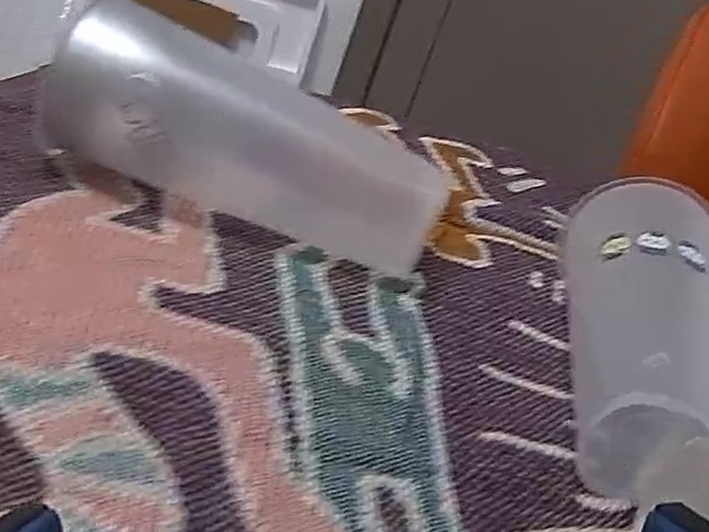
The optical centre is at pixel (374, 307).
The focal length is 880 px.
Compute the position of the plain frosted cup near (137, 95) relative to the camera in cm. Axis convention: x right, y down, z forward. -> (-9.5, -8.9, 36.7)
